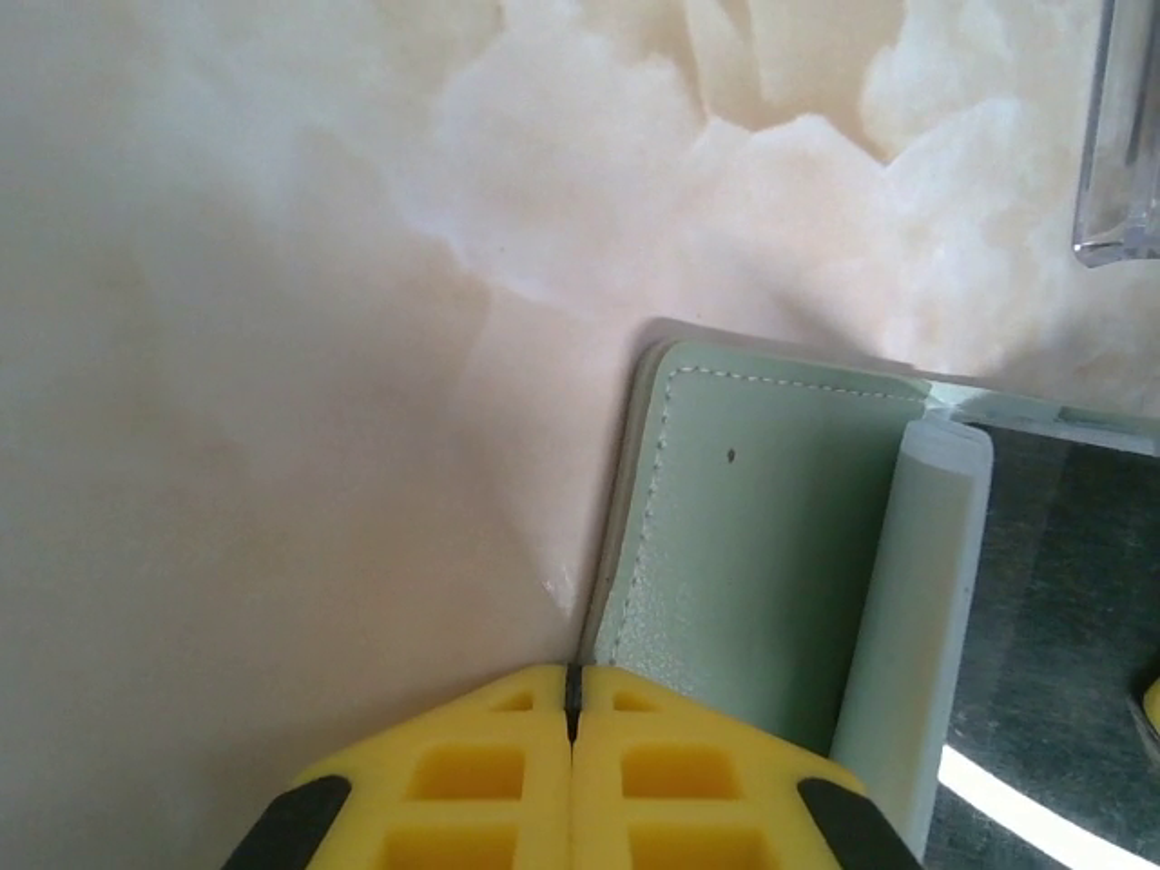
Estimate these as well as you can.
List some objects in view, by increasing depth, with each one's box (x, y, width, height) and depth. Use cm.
green leather case: [584, 343, 344, 411], 9.8 cm
clear plastic container: [1073, 0, 87, 266], 13.9 cm

